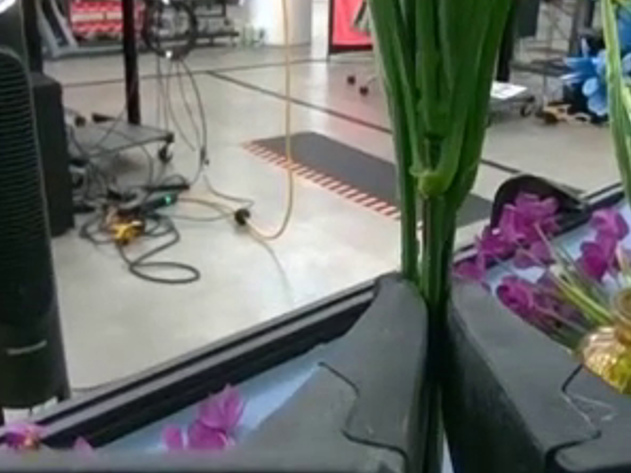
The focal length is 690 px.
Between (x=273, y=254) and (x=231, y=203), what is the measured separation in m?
0.520

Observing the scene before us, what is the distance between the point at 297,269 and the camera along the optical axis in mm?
2424

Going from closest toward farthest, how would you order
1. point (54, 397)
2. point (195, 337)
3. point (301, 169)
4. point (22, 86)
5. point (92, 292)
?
point (22, 86) < point (54, 397) < point (195, 337) < point (92, 292) < point (301, 169)

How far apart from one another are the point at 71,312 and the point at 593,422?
224.9cm

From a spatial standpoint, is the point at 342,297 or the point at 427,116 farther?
the point at 342,297

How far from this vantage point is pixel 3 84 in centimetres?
112.8

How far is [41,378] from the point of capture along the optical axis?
133.3cm

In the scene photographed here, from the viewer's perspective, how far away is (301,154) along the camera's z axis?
3.581 meters

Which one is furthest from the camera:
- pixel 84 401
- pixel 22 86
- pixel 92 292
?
pixel 92 292

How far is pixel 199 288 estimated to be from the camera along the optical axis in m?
2.314

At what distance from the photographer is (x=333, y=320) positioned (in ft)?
1.445

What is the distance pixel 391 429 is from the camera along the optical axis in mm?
62

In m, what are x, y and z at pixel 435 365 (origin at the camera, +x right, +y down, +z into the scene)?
(0.016, 0.017, 0.093)

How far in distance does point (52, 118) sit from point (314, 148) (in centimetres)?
148.0

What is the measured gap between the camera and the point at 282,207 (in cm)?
291.6

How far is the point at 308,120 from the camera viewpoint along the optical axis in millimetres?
4126

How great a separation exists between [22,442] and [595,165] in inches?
133.86

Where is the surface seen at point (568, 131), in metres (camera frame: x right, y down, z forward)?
(1.460, -0.609, 3.855)

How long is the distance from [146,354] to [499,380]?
197.7cm

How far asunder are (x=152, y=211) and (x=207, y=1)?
302.2cm

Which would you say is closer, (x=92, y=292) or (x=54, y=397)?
(x=54, y=397)

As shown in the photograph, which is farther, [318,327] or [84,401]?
[318,327]

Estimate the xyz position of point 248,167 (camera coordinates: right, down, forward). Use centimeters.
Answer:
(-32.1, -34.2, 339.4)
